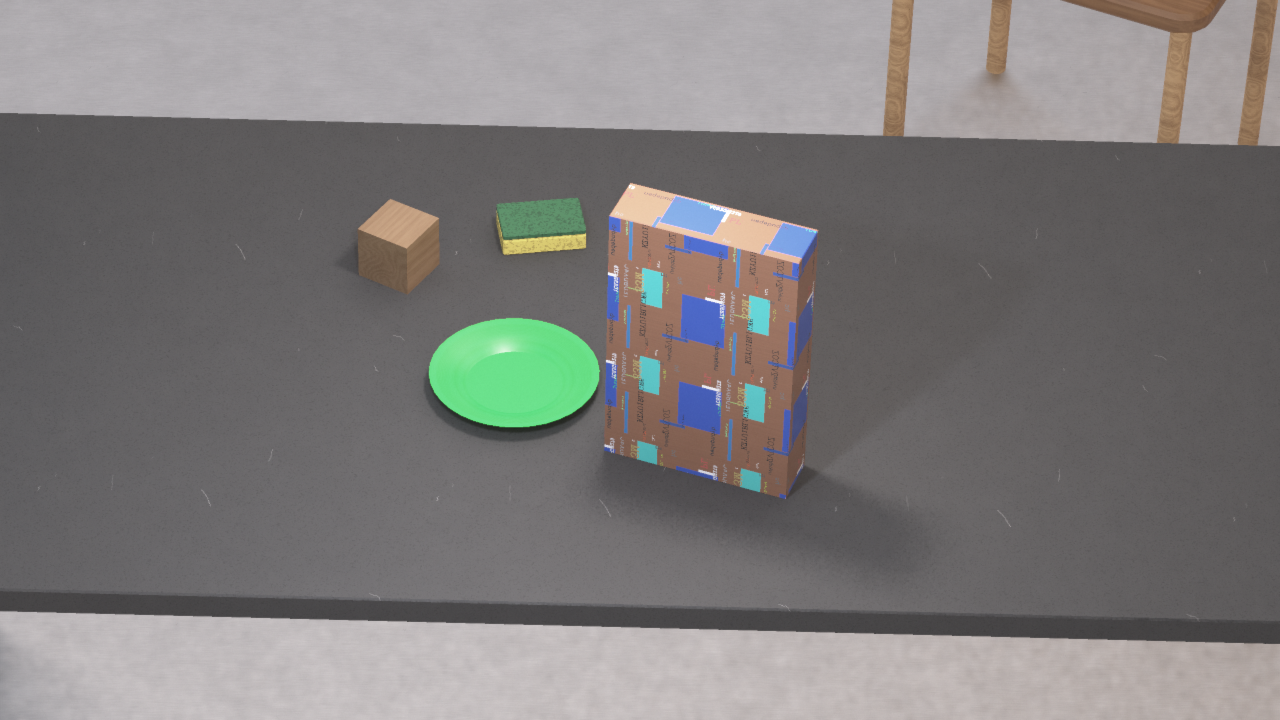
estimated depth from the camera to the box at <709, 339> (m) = 4.11
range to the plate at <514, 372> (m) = 4.33
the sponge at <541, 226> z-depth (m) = 4.48
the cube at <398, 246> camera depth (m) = 4.40
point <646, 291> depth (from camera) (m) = 4.10
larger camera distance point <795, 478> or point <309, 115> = point <309, 115>
